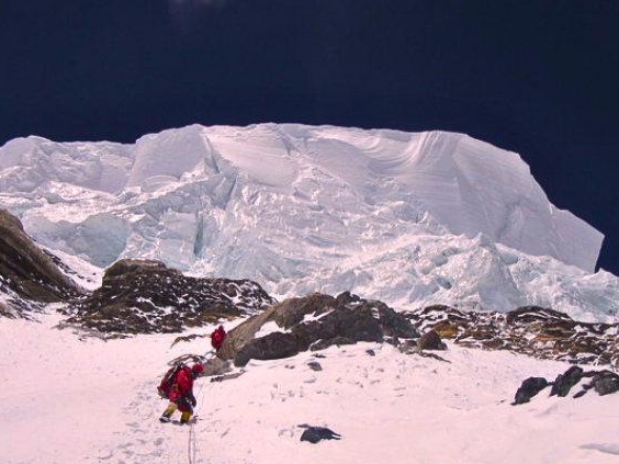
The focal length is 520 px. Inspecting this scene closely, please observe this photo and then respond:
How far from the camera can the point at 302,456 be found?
282 inches

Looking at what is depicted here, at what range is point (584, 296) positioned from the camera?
247 ft

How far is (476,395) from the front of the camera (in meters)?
11.3

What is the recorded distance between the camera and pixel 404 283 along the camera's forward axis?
231 ft

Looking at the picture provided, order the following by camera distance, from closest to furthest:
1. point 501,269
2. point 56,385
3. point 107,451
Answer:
1. point 107,451
2. point 56,385
3. point 501,269

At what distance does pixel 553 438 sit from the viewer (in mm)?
6770

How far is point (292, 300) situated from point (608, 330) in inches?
1324

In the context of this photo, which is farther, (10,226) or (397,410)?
(10,226)

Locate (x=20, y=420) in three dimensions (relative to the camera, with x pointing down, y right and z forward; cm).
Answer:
(320, -488, 874)

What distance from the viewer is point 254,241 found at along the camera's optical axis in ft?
258

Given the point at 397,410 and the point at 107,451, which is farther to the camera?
the point at 397,410

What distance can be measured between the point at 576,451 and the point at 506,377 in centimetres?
825

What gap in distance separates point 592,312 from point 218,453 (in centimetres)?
7624

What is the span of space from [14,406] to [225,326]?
22158 millimetres

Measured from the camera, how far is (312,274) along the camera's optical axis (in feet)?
246

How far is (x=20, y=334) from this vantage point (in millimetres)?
23309

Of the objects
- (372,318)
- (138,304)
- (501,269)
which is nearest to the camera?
(372,318)

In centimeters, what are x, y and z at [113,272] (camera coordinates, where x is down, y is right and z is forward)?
(389, -1829, 4924)

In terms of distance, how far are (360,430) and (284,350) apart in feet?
22.5

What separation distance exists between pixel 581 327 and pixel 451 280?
29.8 meters

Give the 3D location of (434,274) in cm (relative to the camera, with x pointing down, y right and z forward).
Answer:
(601, 1718, 7175)

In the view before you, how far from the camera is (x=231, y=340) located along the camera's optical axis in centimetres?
1732

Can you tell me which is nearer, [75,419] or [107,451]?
[107,451]
